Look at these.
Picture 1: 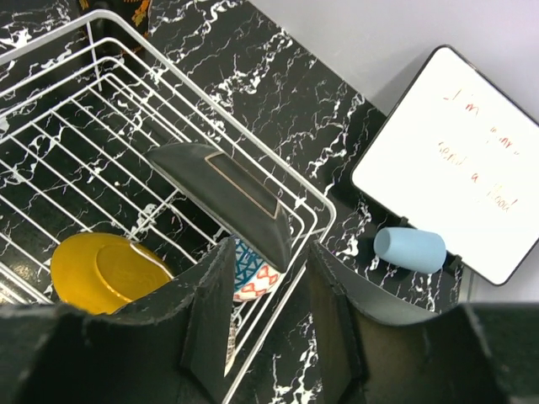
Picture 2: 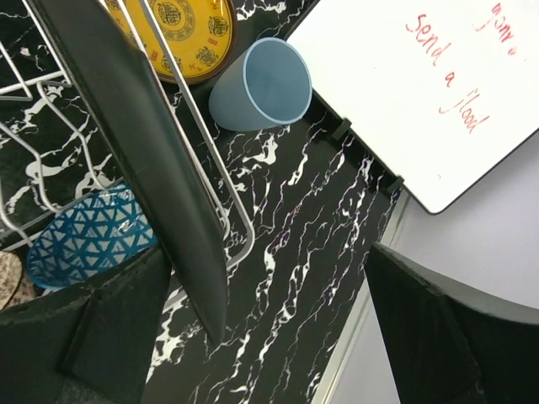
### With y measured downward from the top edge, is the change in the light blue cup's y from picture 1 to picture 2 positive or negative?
negative

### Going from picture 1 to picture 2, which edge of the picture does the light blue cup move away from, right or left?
right

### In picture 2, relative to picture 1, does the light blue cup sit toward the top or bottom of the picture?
top

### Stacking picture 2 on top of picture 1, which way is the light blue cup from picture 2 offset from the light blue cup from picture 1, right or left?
left

